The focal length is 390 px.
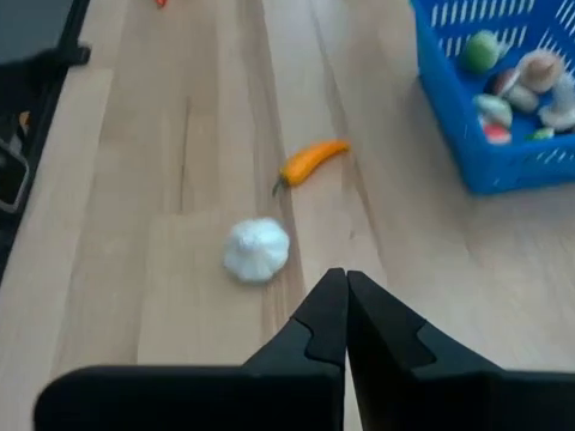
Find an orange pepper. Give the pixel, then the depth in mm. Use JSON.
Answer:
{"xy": [310, 158], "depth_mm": 252}

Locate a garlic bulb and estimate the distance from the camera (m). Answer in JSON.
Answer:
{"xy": [256, 250], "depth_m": 0.206}

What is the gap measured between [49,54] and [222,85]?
0.175 meters

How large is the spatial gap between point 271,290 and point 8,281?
164mm

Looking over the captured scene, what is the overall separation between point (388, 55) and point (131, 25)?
25.3 centimetres

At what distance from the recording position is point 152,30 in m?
0.380

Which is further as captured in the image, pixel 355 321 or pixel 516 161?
pixel 516 161

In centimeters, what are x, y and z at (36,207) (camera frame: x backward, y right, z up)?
(-27.7, -17.2, 0.5)

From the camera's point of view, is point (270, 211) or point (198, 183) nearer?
point (270, 211)

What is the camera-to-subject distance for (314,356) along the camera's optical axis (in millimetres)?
60

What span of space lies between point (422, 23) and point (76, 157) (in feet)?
0.856

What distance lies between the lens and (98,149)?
0.301 metres

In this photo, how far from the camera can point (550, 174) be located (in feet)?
0.688

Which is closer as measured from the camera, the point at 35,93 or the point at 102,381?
the point at 102,381

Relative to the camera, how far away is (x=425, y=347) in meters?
0.063

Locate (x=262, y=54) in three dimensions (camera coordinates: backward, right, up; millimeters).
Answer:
(-336, -20, 138)

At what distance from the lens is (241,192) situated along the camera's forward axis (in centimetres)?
25.9

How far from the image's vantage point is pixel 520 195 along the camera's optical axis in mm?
227

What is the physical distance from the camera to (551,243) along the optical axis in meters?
0.208
